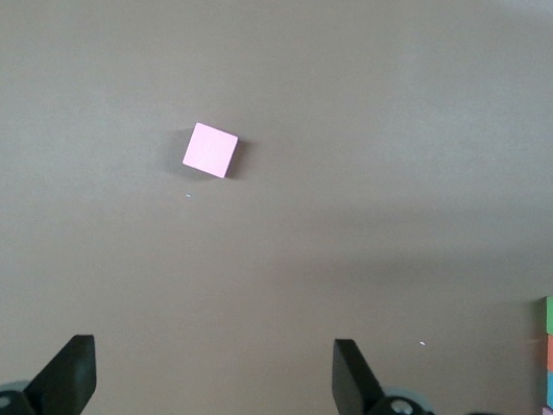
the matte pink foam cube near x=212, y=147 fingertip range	41.5 centimeters
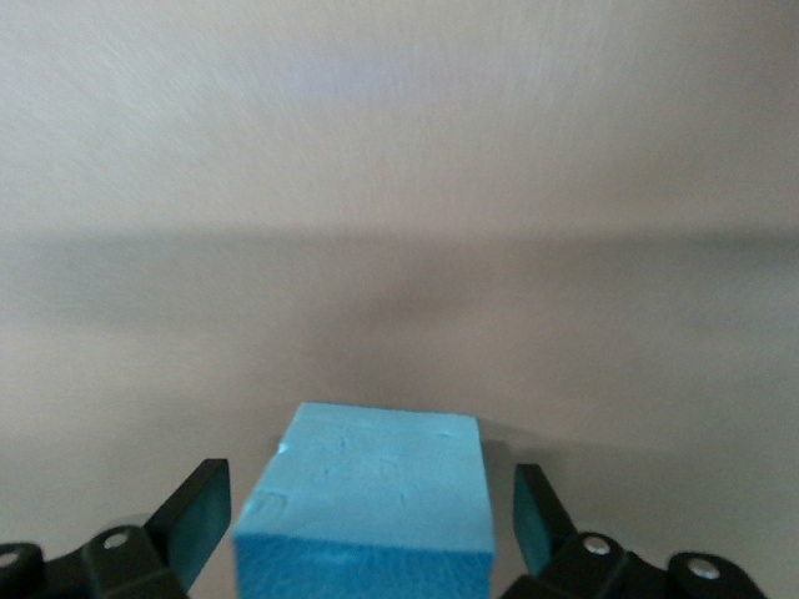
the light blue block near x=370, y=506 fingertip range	5.1 centimeters
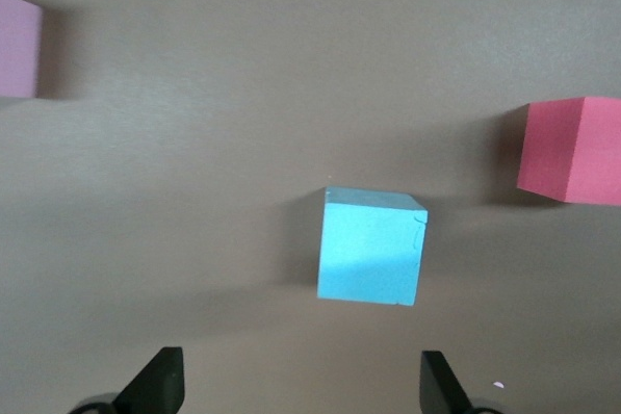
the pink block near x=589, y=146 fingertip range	19.9 centimeters
